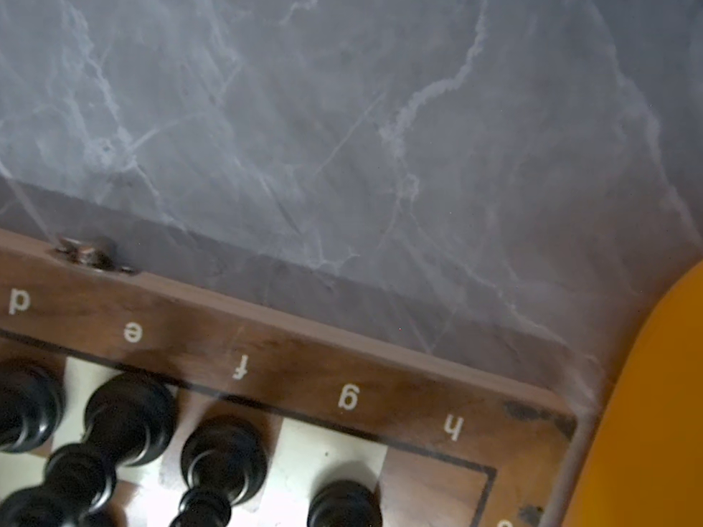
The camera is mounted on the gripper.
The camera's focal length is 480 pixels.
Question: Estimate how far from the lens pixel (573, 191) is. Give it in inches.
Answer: 4.7

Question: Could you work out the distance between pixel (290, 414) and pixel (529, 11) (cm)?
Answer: 10.3

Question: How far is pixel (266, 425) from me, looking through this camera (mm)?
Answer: 112

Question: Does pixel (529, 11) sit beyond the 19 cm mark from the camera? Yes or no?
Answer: No

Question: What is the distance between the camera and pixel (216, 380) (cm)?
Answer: 11.0

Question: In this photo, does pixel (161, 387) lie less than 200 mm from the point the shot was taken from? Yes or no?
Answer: Yes

